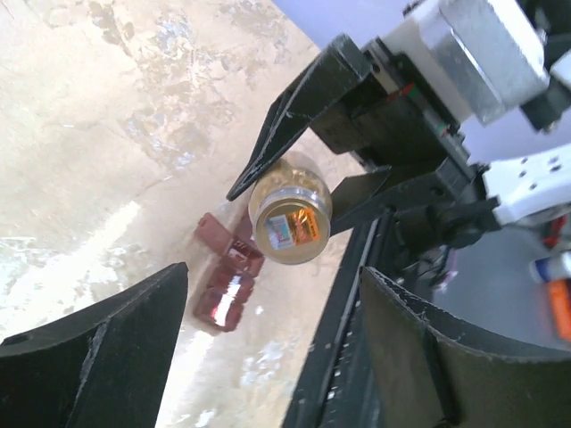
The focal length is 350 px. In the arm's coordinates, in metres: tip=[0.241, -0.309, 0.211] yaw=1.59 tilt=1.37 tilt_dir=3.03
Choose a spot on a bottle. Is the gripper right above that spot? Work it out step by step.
Bottle: at (290, 207)
Going straight down, the gripper lands at: (155, 337)
Offset right in the picture ~ 0.012 m
Offset up in the picture ~ 0.038 m
Picture right, in the arm's axes = (cos(yaw), sin(yaw)) = (cos(1.59), sin(1.59)) = (-0.019, 1.000)
Picture up, in the arm's axes = (-sin(yaw), cos(yaw)) = (-1.000, -0.019)
Move = offset right * picture right + offset up * picture up = 0.012 * (-0.019, 1.000) + 0.038 * (-1.000, -0.019) = (-0.038, 0.011) m
Goal = tip + move = (0.241, -0.309) + (-0.038, 0.011) = (0.203, -0.298) m
Distance to move = sqrt((-0.038)**2 + 0.011**2) = 0.040 m
Lined up (within 0.02 m)? 0.040 >= 0.02, so no
